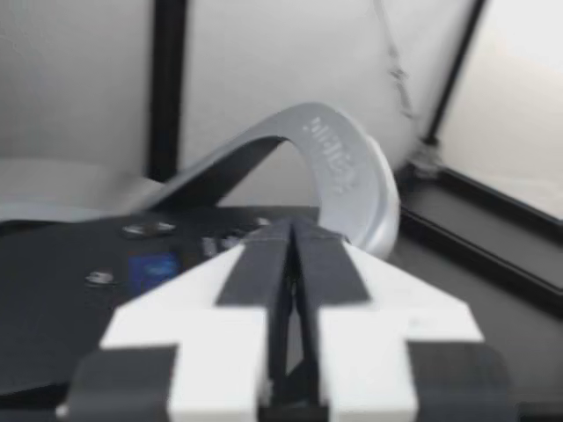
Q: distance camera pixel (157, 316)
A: ~2.6 in
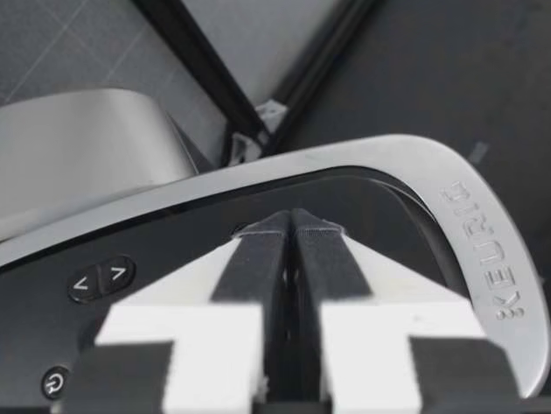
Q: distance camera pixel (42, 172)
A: ~7.0 in
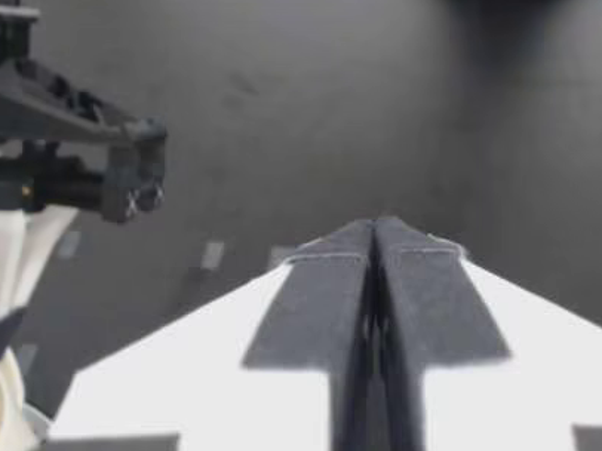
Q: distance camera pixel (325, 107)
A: ~23.3 in
